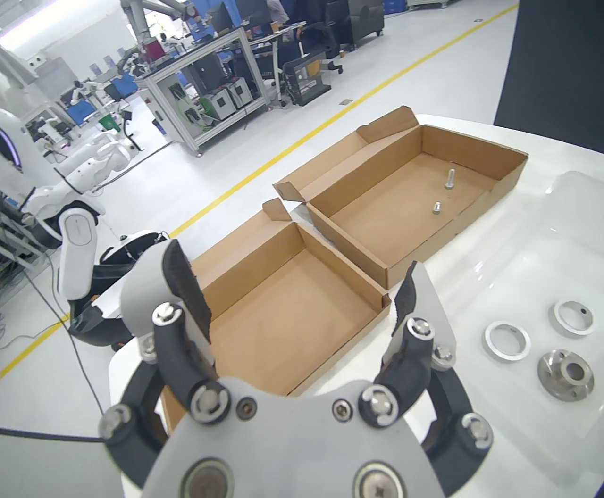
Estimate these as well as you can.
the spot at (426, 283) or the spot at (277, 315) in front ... spot at (426, 283)
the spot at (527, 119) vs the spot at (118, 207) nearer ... spot at (527, 119)
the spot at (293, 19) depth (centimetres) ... 267.3
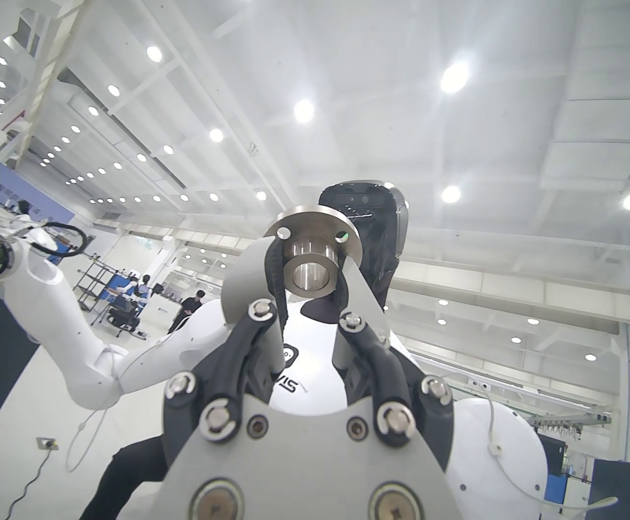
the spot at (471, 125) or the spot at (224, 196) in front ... spot at (471, 125)
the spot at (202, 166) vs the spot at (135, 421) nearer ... spot at (135, 421)
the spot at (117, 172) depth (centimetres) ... 721.5
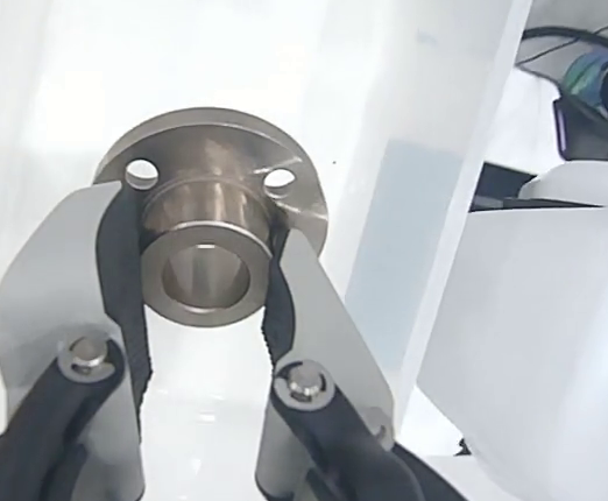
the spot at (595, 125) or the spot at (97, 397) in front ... spot at (97, 397)
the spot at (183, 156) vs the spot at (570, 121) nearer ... spot at (183, 156)
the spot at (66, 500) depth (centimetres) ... 7.2
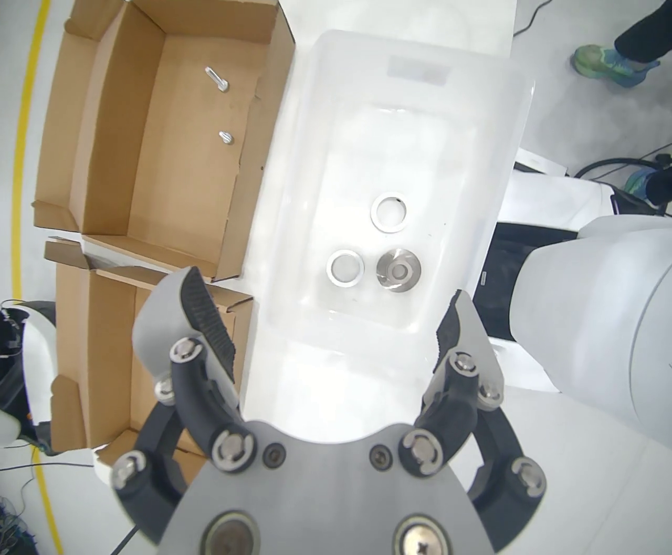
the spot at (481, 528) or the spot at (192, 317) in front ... spot at (481, 528)
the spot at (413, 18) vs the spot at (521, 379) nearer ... spot at (413, 18)
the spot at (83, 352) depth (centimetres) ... 36.2
